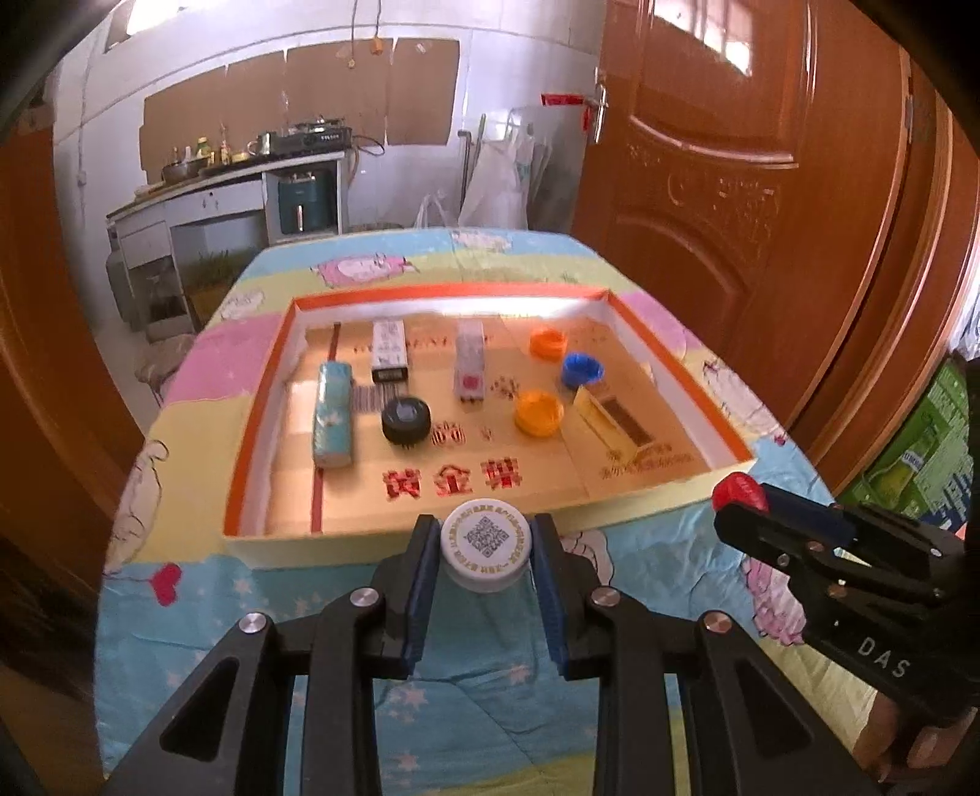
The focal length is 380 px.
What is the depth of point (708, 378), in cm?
32.0
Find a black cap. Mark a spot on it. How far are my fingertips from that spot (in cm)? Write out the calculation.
Where the fingertips would meet: at (486, 525), depth ~ 13.1 cm
Black cap: at (406, 421), depth ~ 21.3 cm
Forward = object depth - fingertip depth = 21.3 - 13.1 = 8.2 cm
Right of the fingertips ~ -4.6 cm
Down from the fingertips ~ -3.8 cm
Straight-line distance = sqrt(forward**2 + right**2 + down**2) = sqrt(8.2**2 + (-4.6)**2 + (-3.8)**2) = 10.1 cm
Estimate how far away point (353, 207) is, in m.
1.630
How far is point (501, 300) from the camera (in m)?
0.332
